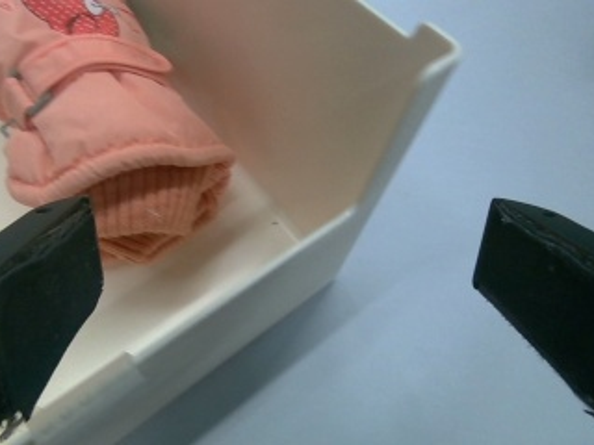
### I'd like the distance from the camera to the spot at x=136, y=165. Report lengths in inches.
~5.8 in

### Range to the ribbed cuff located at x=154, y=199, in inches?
~6.2 in

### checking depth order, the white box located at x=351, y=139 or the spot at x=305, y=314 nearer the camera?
the white box located at x=351, y=139

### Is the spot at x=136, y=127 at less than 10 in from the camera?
yes

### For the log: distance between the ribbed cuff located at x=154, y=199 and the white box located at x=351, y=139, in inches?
~3.3 in

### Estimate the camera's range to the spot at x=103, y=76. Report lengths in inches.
~6.2 in

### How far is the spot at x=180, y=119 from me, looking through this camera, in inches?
~6.8 in

